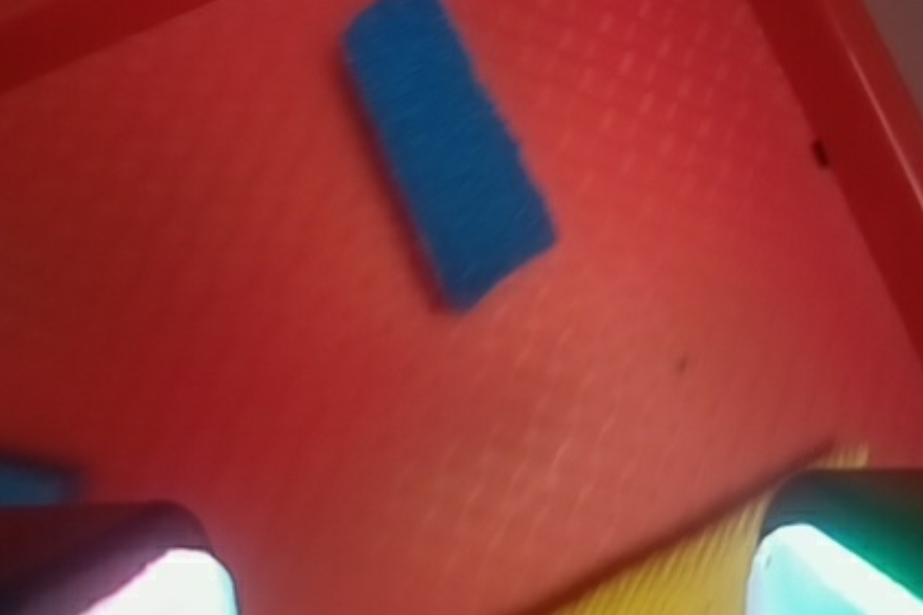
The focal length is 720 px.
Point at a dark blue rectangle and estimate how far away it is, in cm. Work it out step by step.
Location: (450, 142)
Endpoints: (388, 167), (497, 115)
Apparent span = √((497 - 388)² + (167 - 115)²) = 121 px
Actual span ≈ 3.0 cm
Distance from the camera = focal length · actual span / apparent span = 720 · 3.0 / 121 = 17.9 cm
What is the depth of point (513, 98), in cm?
18.5
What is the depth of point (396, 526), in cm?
16.8
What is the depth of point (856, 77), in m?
0.180
